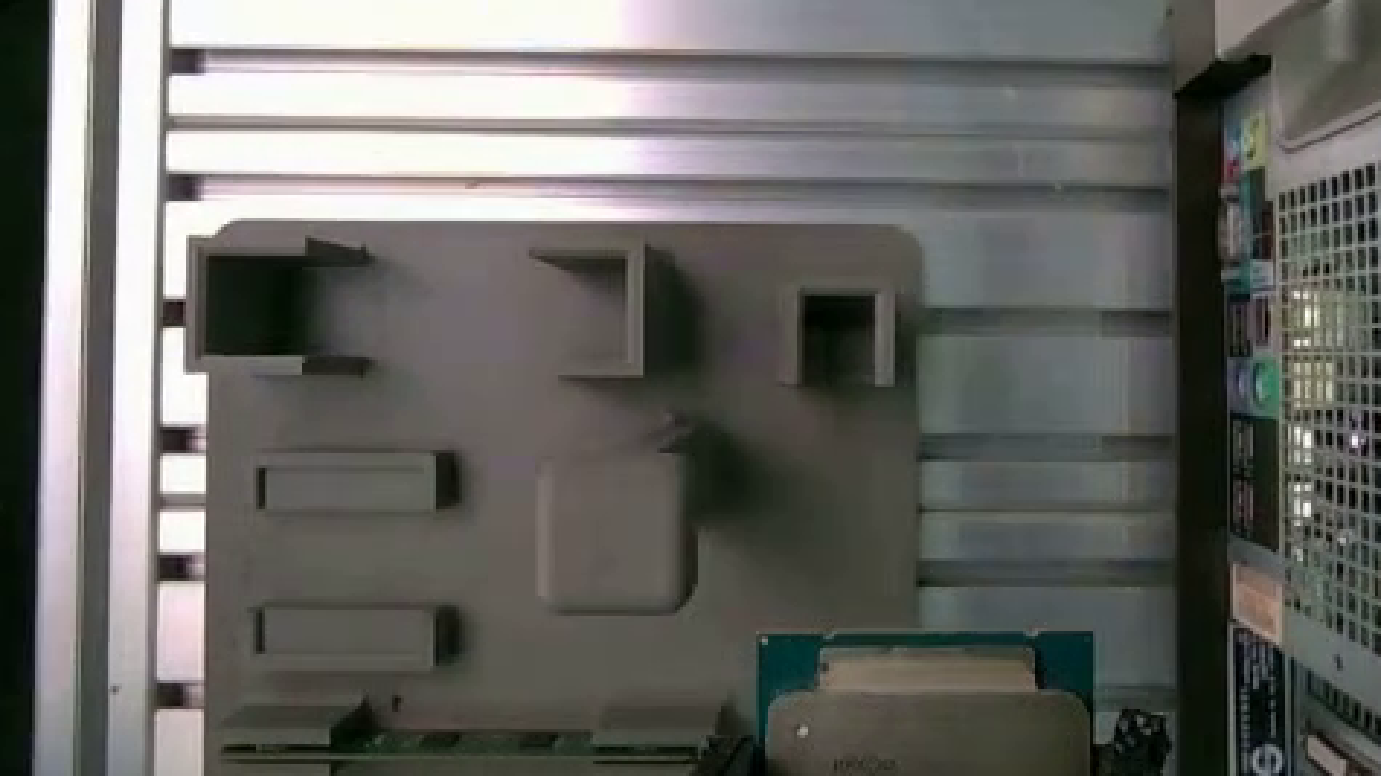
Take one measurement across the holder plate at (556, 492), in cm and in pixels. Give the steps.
True size ≈ 23.4 cm
Opposite edges: (172, 559), (917, 559)
Size in pixels = 917 − 172 = 745 px
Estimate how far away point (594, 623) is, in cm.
35.5
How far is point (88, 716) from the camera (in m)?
0.357
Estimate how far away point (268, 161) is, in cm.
36.2
